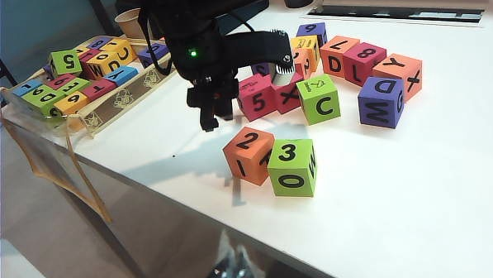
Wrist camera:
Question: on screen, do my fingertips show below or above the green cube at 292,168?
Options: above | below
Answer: below

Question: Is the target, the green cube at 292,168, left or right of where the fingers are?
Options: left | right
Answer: right

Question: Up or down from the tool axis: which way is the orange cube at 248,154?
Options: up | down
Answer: down

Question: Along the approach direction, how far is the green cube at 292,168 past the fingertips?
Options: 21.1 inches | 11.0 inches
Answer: 11.0 inches

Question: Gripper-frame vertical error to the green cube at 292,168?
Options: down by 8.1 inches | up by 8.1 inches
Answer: down by 8.1 inches

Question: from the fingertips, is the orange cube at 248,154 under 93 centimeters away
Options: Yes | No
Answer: Yes

